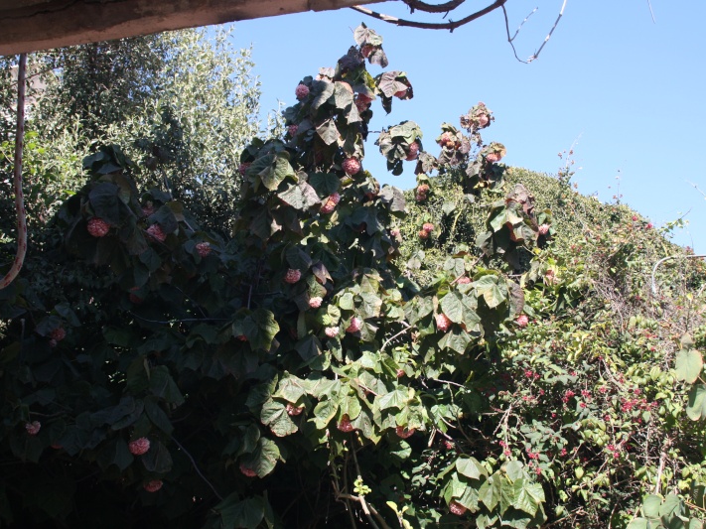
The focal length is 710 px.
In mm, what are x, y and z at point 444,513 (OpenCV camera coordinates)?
(549, 1496, 4280)

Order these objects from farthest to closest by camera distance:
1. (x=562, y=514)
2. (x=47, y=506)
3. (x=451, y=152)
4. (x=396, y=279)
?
(x=451, y=152)
(x=396, y=279)
(x=562, y=514)
(x=47, y=506)

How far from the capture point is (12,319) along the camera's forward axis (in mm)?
3512

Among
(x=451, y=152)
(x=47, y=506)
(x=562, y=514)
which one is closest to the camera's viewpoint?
(x=47, y=506)

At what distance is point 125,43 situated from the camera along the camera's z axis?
245 inches

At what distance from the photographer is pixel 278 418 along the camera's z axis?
338cm

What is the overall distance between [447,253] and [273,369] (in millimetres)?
2881

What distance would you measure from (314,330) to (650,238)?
2.38 meters

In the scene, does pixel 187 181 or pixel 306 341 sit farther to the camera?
pixel 187 181

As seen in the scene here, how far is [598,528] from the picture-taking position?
4.00 meters

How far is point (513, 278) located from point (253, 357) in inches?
102

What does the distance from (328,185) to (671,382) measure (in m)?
2.08

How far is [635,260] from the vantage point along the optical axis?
447 centimetres

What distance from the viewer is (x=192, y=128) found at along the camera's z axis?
17.9 ft

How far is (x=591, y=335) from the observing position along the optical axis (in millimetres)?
4036

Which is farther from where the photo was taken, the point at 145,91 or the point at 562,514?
the point at 145,91

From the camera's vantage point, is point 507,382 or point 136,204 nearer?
point 136,204

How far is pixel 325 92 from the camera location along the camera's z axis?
4011mm

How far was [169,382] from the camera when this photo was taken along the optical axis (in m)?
3.16

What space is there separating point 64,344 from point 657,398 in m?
3.00

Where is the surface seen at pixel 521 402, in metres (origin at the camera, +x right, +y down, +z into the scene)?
(0.97, 0.80, 4.11)

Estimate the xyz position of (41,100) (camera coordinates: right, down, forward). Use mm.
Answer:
(-2573, -1353, 5944)

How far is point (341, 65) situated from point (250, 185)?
47.2 inches
